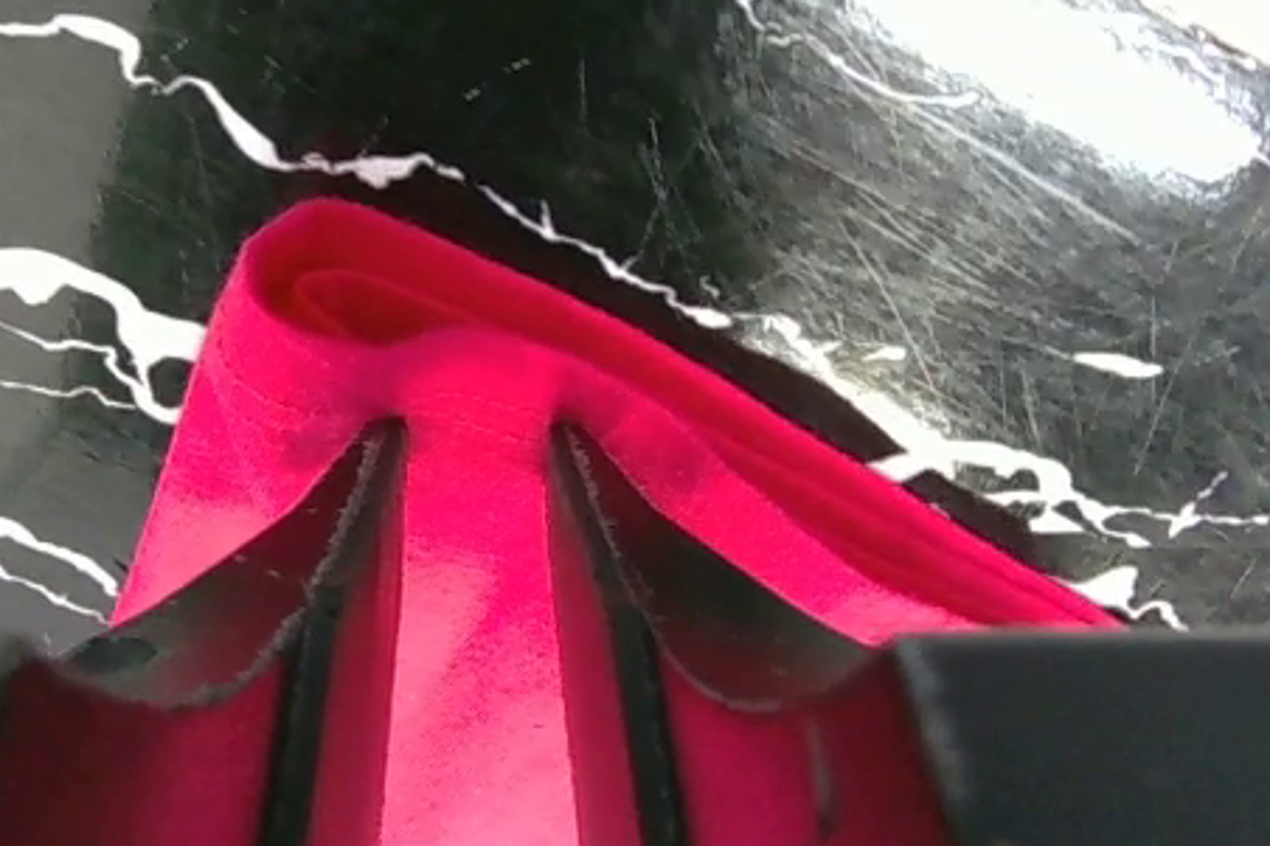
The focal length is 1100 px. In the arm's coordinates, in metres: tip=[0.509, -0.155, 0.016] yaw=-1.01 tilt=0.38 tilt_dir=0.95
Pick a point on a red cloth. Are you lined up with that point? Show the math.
Red cloth: at (352, 321)
Going straight down, the gripper lands at: (477, 434)
Offset right in the image ≈ -0.015 m
Offset up in the image ≈ 0.019 m
Image right, in the arm's axes = (cos(yaw), sin(yaw)) = (cos(-1.01), sin(-1.01)) = (0.532, -0.847)
Image up, in the arm's axes = (-sin(yaw), cos(yaw)) = (0.847, 0.532)
Move = offset right × image right + offset up × image up = -0.015 × (0.532, -0.847) + 0.019 × (0.847, 0.532) = (0.008, 0.023) m
Goal = tip + move = (0.509, -0.155) + (0.008, 0.023) = (0.517, -0.132) m
Distance to move = √(0.008² + 0.023²) = 0.024 m
Lined up (within 0.02 m)? 0.024 ≥ 0.02, so no
